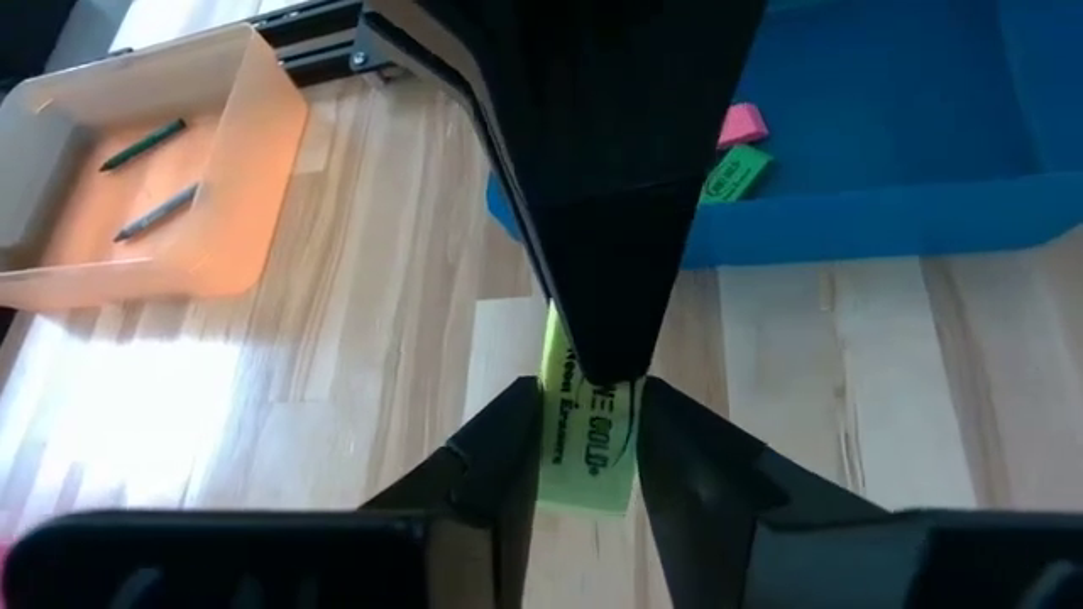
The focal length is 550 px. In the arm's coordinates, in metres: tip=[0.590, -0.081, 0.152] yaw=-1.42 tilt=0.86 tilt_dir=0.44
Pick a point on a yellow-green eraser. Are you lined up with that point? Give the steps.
Yellow-green eraser: pixel (582, 444)
Spot straight below the gripper: (595, 405)
Offset right in the image ~ -0.001 m
Offset up in the image ~ -0.009 m
Image right, in the arm's axes = (cos(yaw), sin(yaw)) = (cos(-1.42), sin(-1.42)) = (0.150, -0.989)
Image up, in the arm's axes = (-sin(yaw), cos(yaw)) = (0.989, 0.150)
Move = offset right * image right + offset up * image up = -0.001 * (0.150, -0.989) + (-0.009) * (0.989, 0.150) = (-0.009, 0.000) m
Goal = tip + move = (0.590, -0.081) + (-0.009, 0.000) = (0.581, -0.081) m
Length of the move = sqrt((-0.009)**2 + 0.000**2) = 0.009 m
Lined up (within 0.02 m)? 0.009 < 0.02, so yes
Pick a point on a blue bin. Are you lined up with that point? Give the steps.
Blue bin: pixel (948, 202)
Spot straight below the gripper: (595, 405)
Offset right in the image ~ 0.114 m
Offset up in the image ~ 0.093 m
Image right, in the arm's axes = (cos(yaw), sin(yaw)) = (cos(-1.42), sin(-1.42)) = (0.150, -0.989)
Image up, in the arm's axes = (-sin(yaw), cos(yaw)) = (0.989, 0.150)
Move = offset right * image right + offset up * image up = 0.114 * (0.150, -0.989) + 0.093 * (0.989, 0.150) = (0.109, -0.099) m
Goal = tip + move = (0.590, -0.081) + (0.109, -0.099) = (0.699, -0.180) m
Length of the move = sqrt(0.109**2 + (-0.099)**2) = 0.147 m
Lined up (within 0.02 m)? 0.147 >= 0.02, so no
